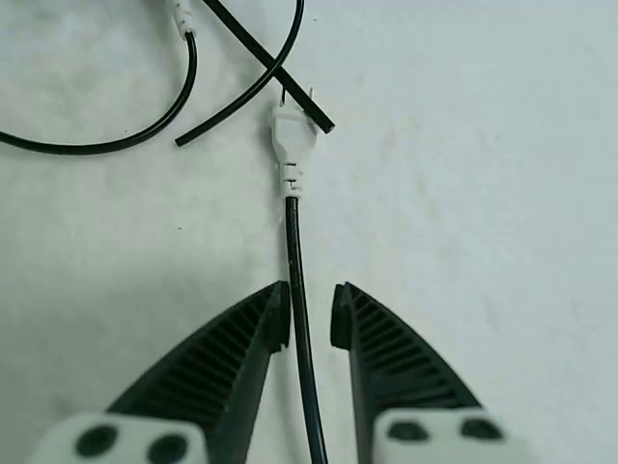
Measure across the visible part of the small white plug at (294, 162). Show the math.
Physical size: about 4.1 cm
Edges: (294, 103), (294, 196)
Apparent size = 196 - 103 = 93 px
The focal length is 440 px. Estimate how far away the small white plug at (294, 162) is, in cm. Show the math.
Distance from the camera = focal length * physical size / apparent size = 440 * 4.1 / 93 = 19.4 cm
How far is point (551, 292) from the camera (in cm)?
20.0
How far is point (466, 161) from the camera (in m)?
0.214
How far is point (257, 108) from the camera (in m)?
0.196
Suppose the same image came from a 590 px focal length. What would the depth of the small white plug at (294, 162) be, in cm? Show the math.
Distance from the camera = focal length * physical size / apparent size = 590 * 4.1 / 93 = 26.0 cm
